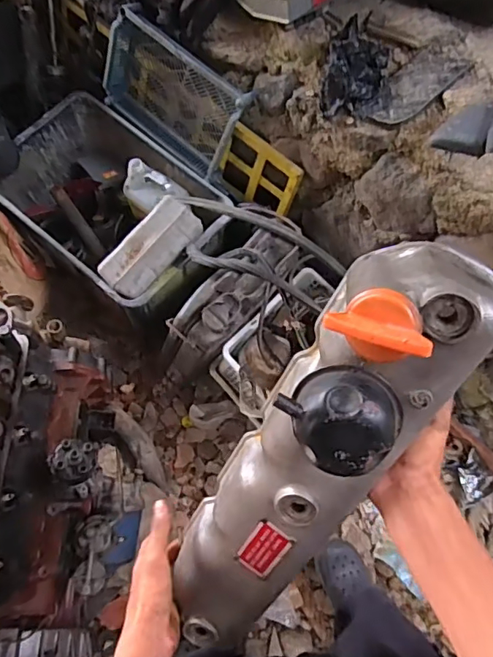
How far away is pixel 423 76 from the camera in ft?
3.607

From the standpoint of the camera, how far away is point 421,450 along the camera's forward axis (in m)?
0.449

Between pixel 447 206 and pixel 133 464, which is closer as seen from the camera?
pixel 447 206

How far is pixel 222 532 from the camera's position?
51.5 cm

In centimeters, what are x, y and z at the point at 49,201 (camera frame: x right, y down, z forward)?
(-61.1, -39.2, 157.7)

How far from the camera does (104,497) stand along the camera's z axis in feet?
3.637

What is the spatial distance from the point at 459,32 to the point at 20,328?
1.138m

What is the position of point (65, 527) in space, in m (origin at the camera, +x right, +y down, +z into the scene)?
(-0.343, 0.376, 0.975)

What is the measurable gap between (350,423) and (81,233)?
4.285ft

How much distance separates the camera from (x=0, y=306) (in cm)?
103.6

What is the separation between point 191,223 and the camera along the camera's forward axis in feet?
4.121

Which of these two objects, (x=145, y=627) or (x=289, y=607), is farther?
(x=289, y=607)

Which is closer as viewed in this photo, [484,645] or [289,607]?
[484,645]

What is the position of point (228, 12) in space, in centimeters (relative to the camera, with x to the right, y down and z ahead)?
(-4.3, -73.2, 118.6)

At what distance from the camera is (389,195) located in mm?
1153

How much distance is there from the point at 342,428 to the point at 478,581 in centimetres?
16.2

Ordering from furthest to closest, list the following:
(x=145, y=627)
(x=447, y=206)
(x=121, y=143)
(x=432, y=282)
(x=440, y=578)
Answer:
(x=121, y=143)
(x=447, y=206)
(x=145, y=627)
(x=440, y=578)
(x=432, y=282)

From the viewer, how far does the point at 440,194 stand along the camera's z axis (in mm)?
1096

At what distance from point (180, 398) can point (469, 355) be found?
4.094ft

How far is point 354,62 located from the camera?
3.563 ft

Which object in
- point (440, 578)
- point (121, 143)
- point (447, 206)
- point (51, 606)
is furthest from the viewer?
point (121, 143)

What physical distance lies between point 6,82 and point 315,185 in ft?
2.973

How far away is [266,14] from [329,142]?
0.302m
